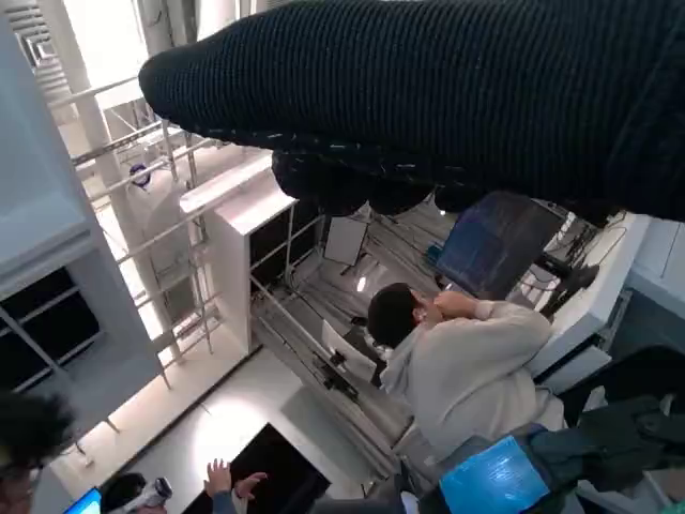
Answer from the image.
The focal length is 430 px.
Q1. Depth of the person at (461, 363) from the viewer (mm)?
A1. 1015 mm.

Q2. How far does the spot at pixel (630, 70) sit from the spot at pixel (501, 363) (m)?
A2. 1.035 m.

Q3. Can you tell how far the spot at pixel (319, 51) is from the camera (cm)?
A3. 6.6 cm.

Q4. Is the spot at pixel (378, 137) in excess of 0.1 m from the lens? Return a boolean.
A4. False

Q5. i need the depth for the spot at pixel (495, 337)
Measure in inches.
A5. 39.1 in.

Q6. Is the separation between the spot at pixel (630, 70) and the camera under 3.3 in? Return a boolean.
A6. True

